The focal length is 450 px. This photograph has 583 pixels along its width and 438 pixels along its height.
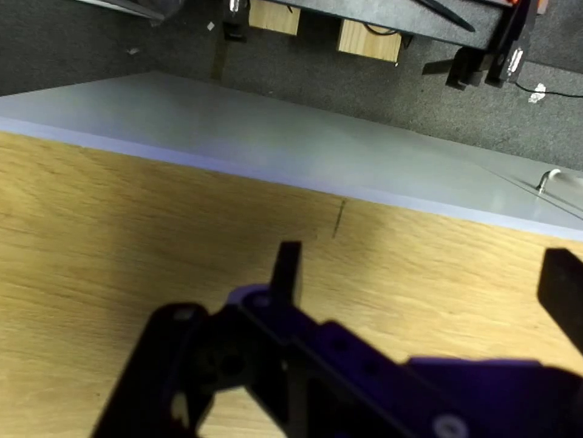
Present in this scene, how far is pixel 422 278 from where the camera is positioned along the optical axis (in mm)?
299

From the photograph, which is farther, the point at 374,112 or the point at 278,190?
the point at 374,112

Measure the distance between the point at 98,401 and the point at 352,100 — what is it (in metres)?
0.912

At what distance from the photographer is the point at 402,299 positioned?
0.304 meters

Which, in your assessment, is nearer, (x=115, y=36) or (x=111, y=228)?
(x=111, y=228)

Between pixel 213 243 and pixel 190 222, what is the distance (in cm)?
1.9

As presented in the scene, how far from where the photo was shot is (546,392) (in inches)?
3.30

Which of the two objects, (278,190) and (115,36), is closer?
(278,190)

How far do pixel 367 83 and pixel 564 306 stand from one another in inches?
39.45

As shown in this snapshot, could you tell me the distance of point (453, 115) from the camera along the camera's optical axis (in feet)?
3.613

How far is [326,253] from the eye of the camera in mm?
289

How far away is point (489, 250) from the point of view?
0.295 meters

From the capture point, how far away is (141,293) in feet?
0.955

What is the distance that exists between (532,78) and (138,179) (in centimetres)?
110.5

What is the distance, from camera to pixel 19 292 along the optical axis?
28.6 centimetres

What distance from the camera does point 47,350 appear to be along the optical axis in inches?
11.86

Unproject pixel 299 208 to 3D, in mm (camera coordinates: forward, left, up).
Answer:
(278, -5, 7)

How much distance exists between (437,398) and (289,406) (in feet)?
0.129

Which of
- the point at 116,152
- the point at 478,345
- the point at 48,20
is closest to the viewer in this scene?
the point at 116,152

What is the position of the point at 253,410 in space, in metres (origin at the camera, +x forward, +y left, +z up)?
(0.327, 0.027, -0.139)

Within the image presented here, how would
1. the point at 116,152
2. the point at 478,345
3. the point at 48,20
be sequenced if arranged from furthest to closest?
the point at 48,20 > the point at 478,345 > the point at 116,152

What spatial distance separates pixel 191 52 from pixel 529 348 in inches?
37.26

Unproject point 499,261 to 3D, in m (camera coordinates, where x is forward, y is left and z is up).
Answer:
(0.298, -0.144, -0.029)
